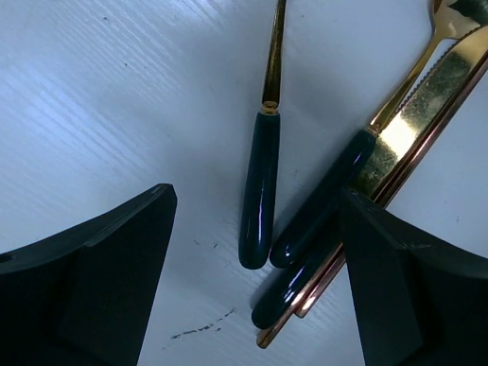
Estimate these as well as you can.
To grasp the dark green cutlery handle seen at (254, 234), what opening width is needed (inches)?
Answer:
Approximately 0.6 in.
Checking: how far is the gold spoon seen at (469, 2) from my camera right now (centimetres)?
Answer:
Depth: 14.9 cm.
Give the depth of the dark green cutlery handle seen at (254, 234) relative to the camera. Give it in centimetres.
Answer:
It's roughly 18.1 cm from the lens.
